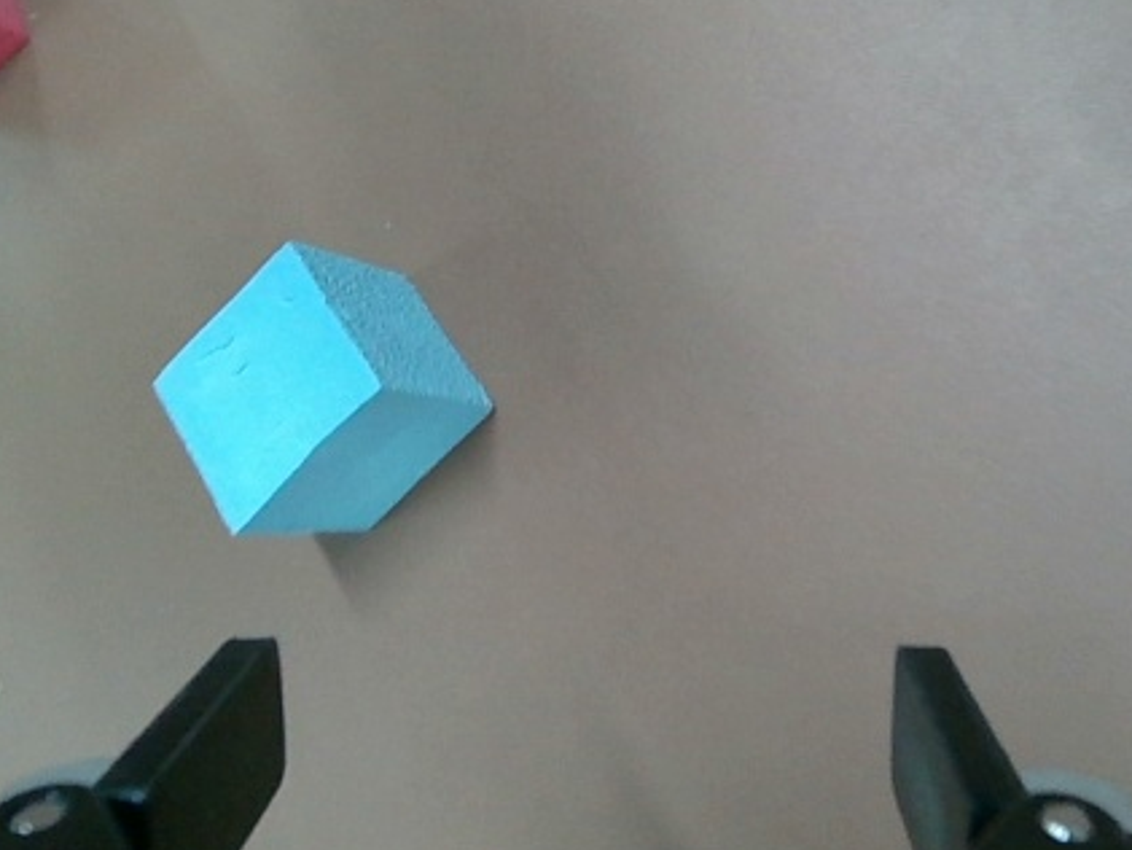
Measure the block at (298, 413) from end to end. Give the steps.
Real span ≈ 9.0 cm
Edges: (213, 496), (421, 296)
Apparent span = √((421 - 213)² + (496 - 296)²) = 289 px
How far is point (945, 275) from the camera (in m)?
0.29
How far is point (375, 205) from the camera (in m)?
0.37
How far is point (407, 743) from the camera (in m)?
0.33
